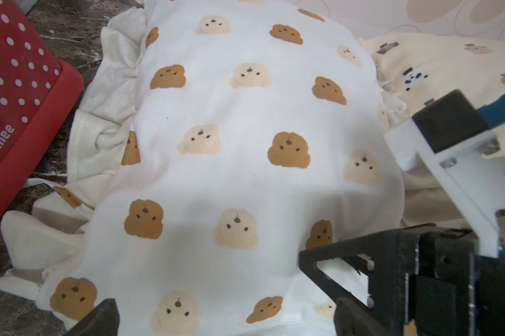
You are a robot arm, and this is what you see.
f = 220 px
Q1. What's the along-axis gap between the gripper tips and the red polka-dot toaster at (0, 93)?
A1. 6.3 inches

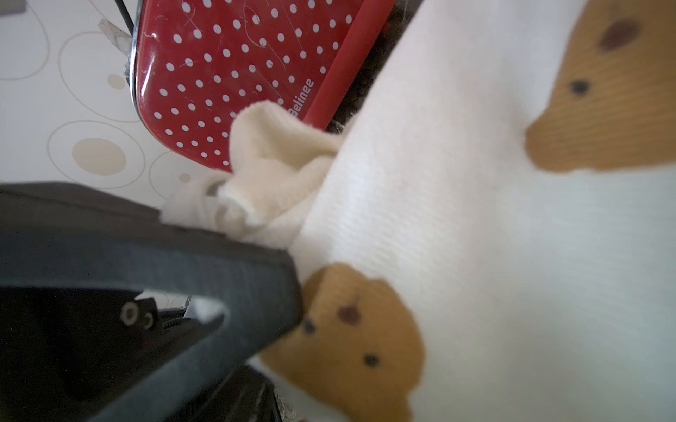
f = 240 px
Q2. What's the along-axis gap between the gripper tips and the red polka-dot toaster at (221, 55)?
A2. 7.4 inches

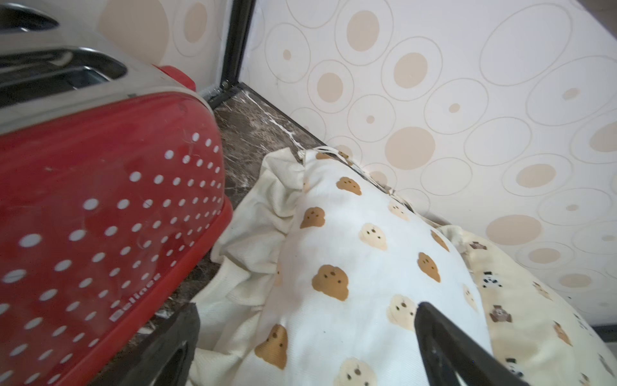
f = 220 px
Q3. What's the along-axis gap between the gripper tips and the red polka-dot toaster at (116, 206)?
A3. 1.8 inches

